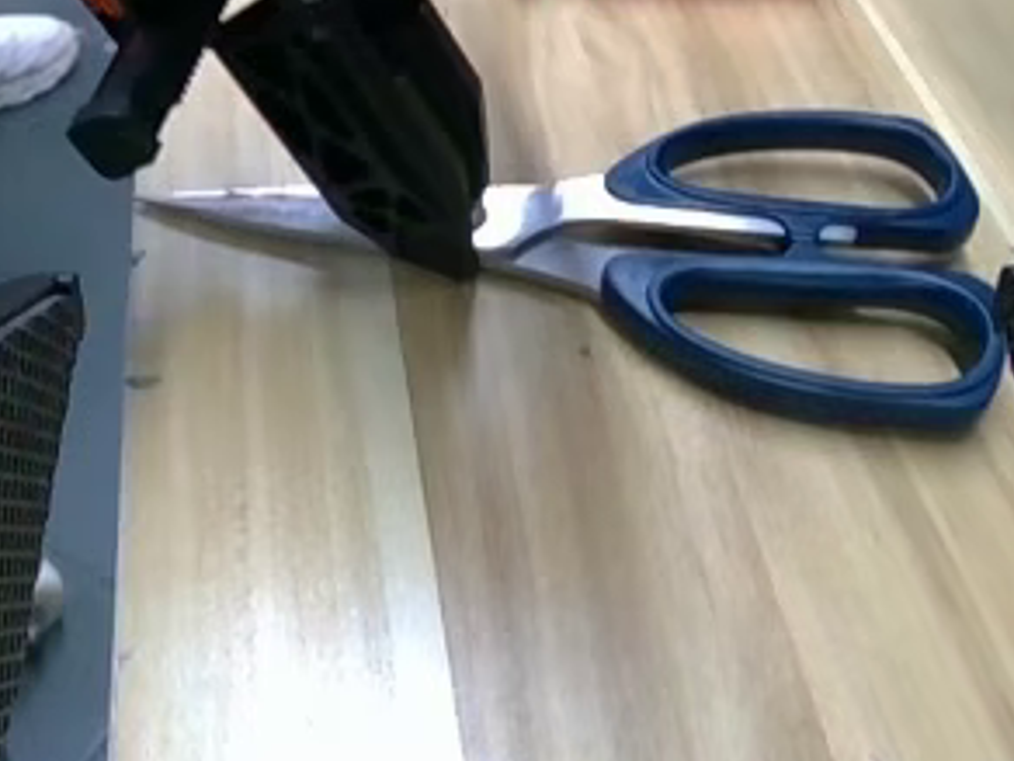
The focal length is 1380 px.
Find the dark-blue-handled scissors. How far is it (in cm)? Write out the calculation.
Pixel: (644, 241)
Edges: (491, 271), (956, 271)
Size in pixels = 956 - 491 = 465 px
Real size ≈ 9.6 cm
Depth = focal length × real size / size in pixels = 1380 × 9.6 / 465 = 28.5 cm
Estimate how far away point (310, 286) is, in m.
0.281
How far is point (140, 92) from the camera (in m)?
0.230
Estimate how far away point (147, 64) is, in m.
0.233
